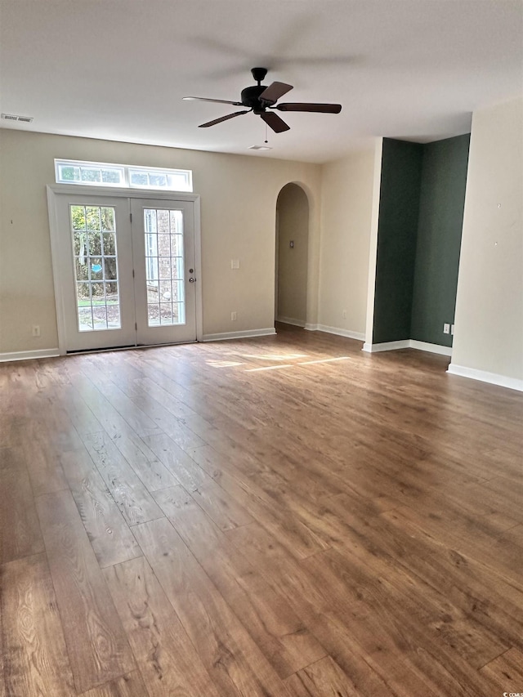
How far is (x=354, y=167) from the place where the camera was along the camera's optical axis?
674cm

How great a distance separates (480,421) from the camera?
3.62m

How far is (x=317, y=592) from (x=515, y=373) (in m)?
3.63

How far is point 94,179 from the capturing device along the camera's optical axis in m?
5.77

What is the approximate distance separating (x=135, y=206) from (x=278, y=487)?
184 inches

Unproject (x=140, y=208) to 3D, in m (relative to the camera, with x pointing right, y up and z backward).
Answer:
(-1.61, 1.86, -6.03)

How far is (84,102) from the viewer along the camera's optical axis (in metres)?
4.29

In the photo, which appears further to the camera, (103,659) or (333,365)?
(333,365)

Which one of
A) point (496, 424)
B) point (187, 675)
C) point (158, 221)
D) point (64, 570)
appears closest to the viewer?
point (187, 675)

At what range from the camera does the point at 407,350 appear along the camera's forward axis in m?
6.28

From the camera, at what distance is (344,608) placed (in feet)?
5.52

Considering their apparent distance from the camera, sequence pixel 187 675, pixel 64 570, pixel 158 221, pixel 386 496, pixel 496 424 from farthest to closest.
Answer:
pixel 158 221, pixel 496 424, pixel 386 496, pixel 64 570, pixel 187 675

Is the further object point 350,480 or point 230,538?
point 350,480

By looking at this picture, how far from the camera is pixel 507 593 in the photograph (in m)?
1.76

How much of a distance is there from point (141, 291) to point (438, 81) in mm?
4210

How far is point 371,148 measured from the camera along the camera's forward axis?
245 inches

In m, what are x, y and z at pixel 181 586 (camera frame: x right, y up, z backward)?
(-0.32, -0.94, -1.79)

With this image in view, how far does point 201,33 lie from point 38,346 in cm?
415

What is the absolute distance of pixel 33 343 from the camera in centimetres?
562

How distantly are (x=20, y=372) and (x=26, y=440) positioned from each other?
2.12 m

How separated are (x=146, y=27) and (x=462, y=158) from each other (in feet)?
13.6

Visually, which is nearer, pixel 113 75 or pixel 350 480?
pixel 350 480

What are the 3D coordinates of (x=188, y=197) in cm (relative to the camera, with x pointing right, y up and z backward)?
(-102, 211, -632)
